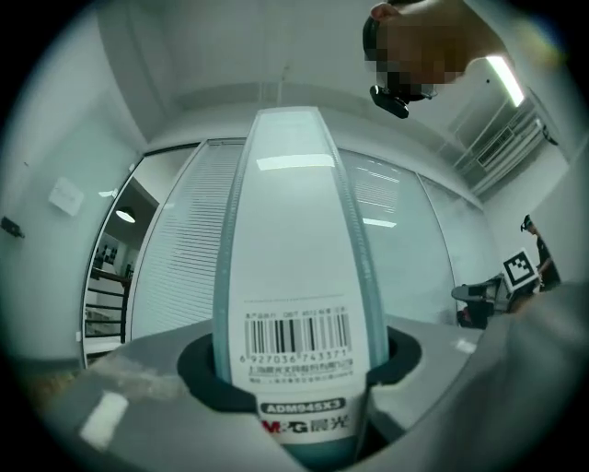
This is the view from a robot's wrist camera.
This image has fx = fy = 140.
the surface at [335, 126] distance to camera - 46.5 inches
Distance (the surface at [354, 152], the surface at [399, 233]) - 30.8 inches
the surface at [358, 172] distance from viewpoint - 37.3 inches
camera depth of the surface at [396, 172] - 40.5 inches
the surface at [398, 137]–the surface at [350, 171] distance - 50.1 inches
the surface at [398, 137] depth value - 52.0 inches
